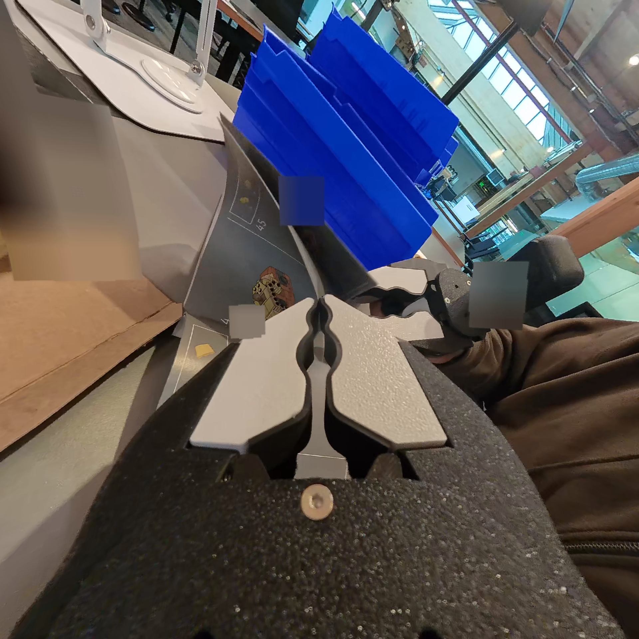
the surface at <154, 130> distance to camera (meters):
0.28
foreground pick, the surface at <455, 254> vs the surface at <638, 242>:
surface at <455, 254>
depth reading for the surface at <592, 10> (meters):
3.50
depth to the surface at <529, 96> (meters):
4.93
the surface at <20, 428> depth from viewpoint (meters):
0.10
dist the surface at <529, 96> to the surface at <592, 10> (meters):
1.47
